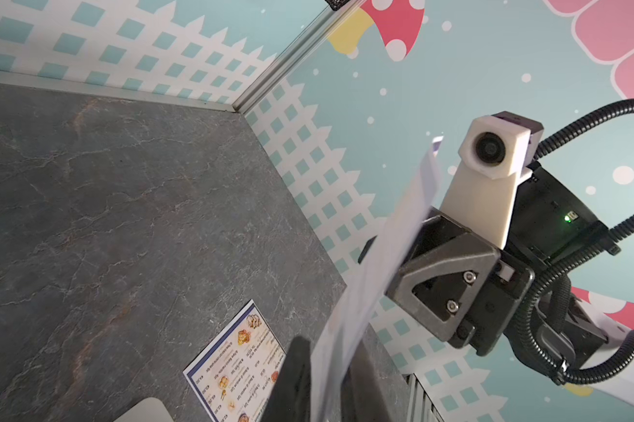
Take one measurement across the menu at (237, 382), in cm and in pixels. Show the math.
Physical size: about 13.4 cm
Edge pixels: (208, 414), (277, 341)
Size in the image = sqrt((277 - 208)^2 + (414 - 341)^2) = 100 px
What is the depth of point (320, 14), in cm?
74.4
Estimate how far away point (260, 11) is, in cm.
61.7
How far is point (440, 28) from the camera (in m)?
0.677
